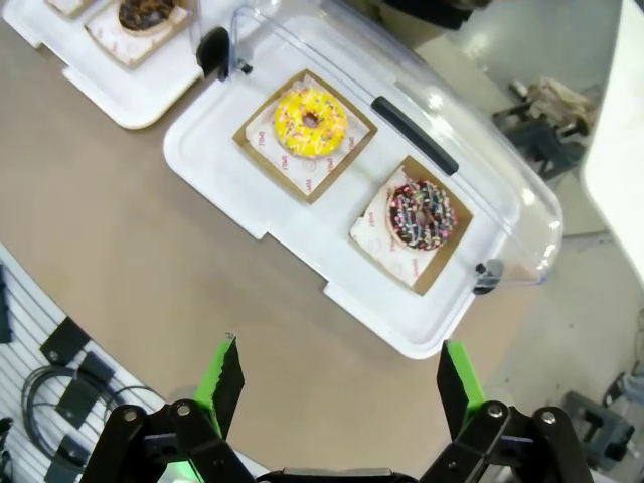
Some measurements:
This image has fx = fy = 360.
Operator: Could you check which is nearer to the camera, the spot at pixel <537, 151> or the spot at pixel <536, 368>? Return JSON.
Robot: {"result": "spot at pixel <537, 151>"}
Operator: Checking: how far is the spot at pixel <100, 334> from my camera right now (millimeters)? Return JSON.
Robot: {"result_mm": 409}
Operator: Q: distance between the spot at pixel <100, 334> and the spot at pixel <411, 342> (millimeters)? Return JSON.
Robot: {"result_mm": 414}
Operator: Compute the norm of the vector from the spot at pixel <113, 67> to the spot at pixel <537, 151>. In millimeters, please. Return JSON.
Robot: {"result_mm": 1507}
Operator: Let me know the depth of the spot at pixel <113, 67>. In millimeters, please. Return JSON.
Robot: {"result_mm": 413}
Operator: Depth to the spot at pixel <411, 342>, please. In millimeters, please. Return JSON.
Robot: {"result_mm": 469}
Operator: Estimate the true distance between the spot at pixel <536, 368> and the spot at pixel <360, 125>. In millimeters, please. Return JSON.
Robot: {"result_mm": 1645}
Operator: The spot at pixel <360, 125> is further than the spot at pixel <206, 461> by how much (millimeters)? Return JSON.
Robot: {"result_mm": 393}
